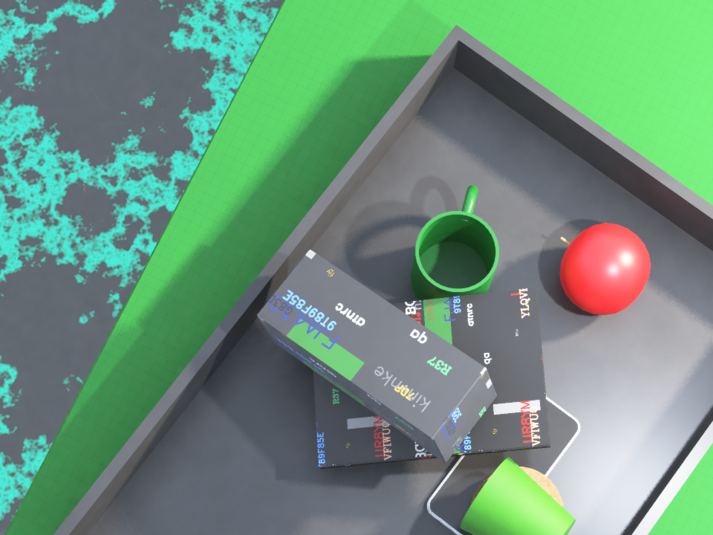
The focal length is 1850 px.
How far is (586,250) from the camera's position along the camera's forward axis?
1.62m

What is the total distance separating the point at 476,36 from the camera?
1.75m

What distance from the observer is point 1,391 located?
8.284 ft

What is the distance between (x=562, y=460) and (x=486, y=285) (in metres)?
0.17

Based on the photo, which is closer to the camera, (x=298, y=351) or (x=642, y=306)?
(x=298, y=351)

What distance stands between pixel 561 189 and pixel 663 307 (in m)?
0.14

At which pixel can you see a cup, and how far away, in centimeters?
(515,507), 154.6 centimeters

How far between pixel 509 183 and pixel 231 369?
1.014 feet

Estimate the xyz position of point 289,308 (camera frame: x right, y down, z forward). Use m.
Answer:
(-0.057, 0.035, 1.561)

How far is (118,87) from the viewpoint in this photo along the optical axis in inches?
103.68

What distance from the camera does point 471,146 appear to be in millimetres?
1724

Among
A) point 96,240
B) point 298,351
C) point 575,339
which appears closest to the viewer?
point 298,351

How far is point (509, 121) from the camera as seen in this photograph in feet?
5.68

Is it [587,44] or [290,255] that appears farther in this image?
[587,44]

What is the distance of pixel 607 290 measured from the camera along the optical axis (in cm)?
161.8

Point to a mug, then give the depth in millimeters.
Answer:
(454, 254), 1695 millimeters

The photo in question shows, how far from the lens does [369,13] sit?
175.8 cm

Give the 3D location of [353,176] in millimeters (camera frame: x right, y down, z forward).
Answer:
(-2, -81, 1652)

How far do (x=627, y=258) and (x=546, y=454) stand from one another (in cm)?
18.9
